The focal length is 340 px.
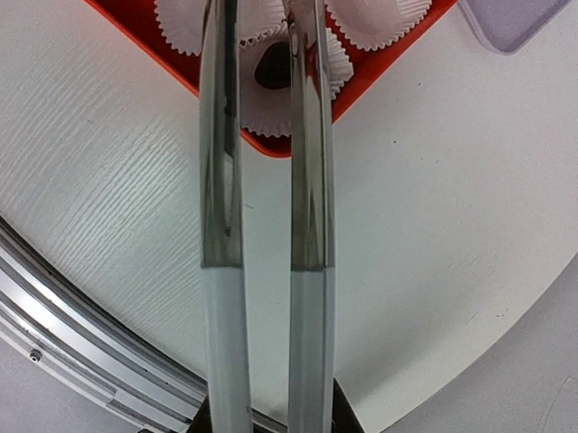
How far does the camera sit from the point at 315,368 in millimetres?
57

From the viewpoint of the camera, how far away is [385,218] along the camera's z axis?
0.278 meters

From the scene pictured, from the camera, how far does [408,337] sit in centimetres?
34.0

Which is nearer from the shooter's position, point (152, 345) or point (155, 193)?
point (155, 193)

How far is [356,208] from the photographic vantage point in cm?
26.8

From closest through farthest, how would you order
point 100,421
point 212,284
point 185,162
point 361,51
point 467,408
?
1. point 212,284
2. point 361,51
3. point 185,162
4. point 100,421
5. point 467,408

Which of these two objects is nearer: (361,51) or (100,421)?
(361,51)

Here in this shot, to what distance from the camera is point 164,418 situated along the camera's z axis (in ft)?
0.967

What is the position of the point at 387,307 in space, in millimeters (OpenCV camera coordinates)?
(97, 88, 316)

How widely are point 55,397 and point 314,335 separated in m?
0.358

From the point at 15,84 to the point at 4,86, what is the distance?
0.033 ft

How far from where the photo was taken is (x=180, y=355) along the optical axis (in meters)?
0.282

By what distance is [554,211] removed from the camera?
334 millimetres

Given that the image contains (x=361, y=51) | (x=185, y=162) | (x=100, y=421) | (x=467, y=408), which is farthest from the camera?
(x=467, y=408)

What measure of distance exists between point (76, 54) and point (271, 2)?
13.2cm

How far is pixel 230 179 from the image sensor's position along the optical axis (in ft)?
0.184

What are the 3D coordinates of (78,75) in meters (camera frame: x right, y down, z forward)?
(-0.139, -0.095, 0.185)

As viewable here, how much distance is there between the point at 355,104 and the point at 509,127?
0.558 feet

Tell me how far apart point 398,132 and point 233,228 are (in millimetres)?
229

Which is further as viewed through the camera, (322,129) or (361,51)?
(361,51)

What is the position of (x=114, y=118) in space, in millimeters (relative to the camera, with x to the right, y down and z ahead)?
(-116, -66, 202)

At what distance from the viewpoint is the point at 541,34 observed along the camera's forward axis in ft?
0.816

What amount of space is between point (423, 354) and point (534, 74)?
0.330 meters
